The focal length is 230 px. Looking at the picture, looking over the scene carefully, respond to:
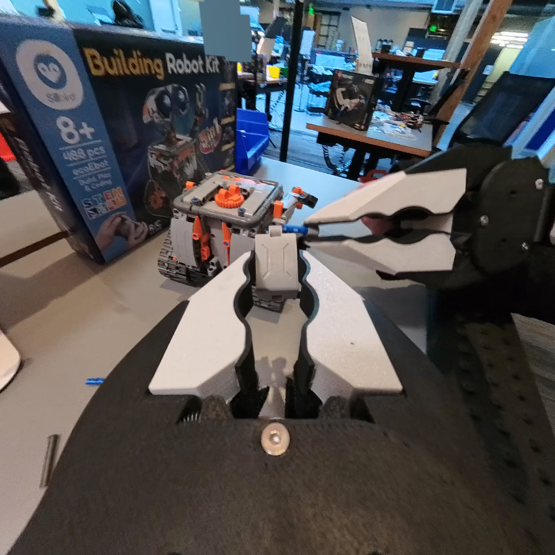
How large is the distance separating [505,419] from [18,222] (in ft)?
2.110

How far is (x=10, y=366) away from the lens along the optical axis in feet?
0.677

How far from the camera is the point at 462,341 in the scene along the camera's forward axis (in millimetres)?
252

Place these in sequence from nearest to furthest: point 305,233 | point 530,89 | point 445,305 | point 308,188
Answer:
point 305,233
point 445,305
point 308,188
point 530,89

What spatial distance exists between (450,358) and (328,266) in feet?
0.589

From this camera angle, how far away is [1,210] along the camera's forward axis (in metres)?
0.373

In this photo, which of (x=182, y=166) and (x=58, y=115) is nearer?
(x=58, y=115)

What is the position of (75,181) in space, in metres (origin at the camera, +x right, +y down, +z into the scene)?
(-0.207, -0.099, 0.239)

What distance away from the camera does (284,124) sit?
1388mm

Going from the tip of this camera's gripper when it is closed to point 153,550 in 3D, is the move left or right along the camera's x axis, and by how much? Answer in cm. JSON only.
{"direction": "left", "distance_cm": 2.0}

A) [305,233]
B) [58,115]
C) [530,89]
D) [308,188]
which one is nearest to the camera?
[305,233]

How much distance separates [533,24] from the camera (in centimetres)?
380.0

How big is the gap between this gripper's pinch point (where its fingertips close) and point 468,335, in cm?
25.0

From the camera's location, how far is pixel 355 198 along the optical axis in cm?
14.0

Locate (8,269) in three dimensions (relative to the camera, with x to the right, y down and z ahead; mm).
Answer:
(-332, -9, 288)

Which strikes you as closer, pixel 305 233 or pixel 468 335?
pixel 305 233

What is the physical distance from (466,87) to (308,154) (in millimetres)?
1918

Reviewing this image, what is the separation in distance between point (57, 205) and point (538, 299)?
1.698 feet

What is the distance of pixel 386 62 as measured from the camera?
2.125 meters

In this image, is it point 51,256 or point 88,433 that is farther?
point 51,256

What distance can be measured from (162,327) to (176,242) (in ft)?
0.585

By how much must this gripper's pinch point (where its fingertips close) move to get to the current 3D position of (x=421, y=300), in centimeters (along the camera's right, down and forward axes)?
(19.6, 4.7, 16.5)

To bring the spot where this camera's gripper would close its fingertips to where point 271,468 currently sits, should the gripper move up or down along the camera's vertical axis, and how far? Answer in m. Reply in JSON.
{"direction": "down", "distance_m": 0.052}

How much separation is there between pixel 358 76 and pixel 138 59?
1636 mm

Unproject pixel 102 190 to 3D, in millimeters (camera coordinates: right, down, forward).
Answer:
(-199, -100, 266)

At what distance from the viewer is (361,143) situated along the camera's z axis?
58.18 inches

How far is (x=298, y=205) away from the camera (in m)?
0.301
